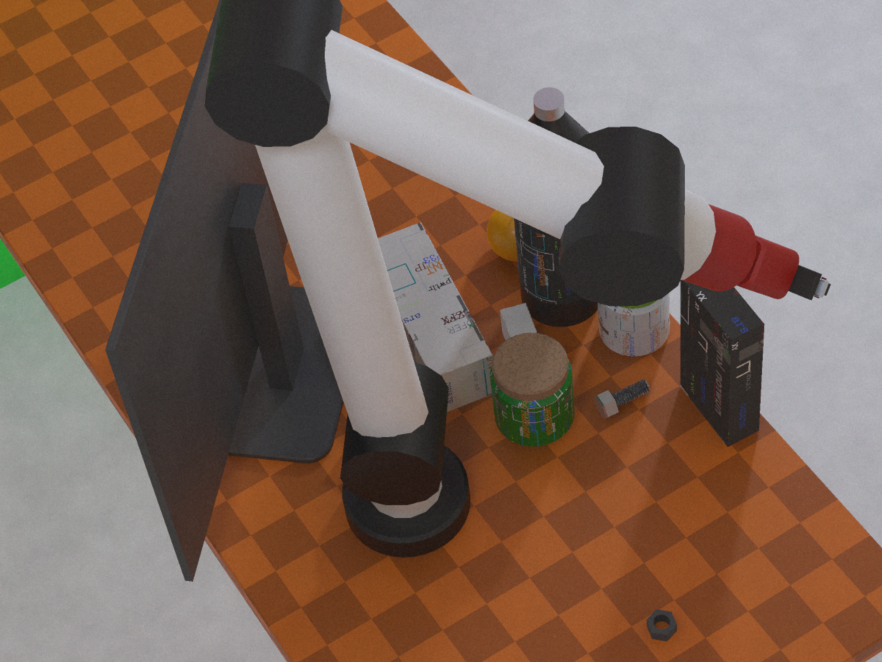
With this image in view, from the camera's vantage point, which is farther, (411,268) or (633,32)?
(633,32)

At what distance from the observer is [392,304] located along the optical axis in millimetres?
2007

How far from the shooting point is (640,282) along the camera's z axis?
1764 millimetres

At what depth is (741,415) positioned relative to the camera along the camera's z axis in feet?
7.424

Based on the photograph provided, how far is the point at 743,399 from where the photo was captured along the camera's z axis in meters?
2.240

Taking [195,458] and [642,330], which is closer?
[195,458]

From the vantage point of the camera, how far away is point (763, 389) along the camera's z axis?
3.416 m

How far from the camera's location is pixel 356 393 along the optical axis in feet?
6.792

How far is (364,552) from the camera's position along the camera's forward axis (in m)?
2.257

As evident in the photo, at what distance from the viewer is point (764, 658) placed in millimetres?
2150

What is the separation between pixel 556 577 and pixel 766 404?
1243 mm

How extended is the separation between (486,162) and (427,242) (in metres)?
0.661

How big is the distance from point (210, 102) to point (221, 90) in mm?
18

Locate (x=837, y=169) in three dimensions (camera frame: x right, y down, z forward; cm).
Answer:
(64.2, -26.1, 365.9)

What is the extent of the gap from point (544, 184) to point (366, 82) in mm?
157

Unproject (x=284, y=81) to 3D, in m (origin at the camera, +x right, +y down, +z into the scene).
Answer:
(-0.119, -0.189, 1.709)

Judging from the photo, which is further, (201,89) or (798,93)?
(798,93)
